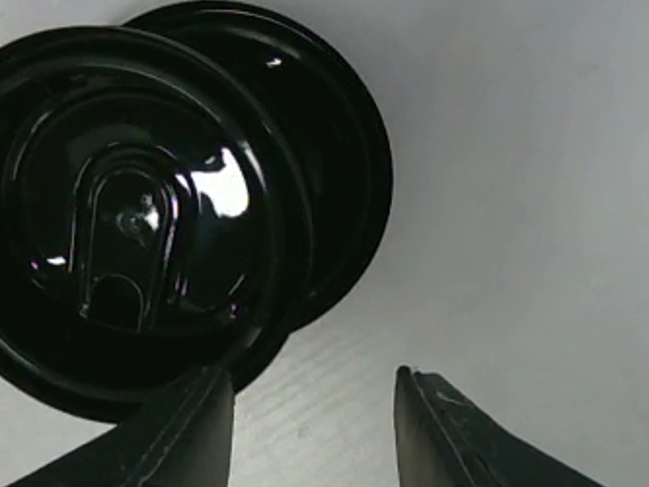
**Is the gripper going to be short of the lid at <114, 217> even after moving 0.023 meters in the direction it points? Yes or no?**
Yes.

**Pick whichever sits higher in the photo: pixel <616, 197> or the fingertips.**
Pixel <616, 197>.

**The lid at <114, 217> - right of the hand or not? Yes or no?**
No.

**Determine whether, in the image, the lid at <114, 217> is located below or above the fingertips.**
Above.

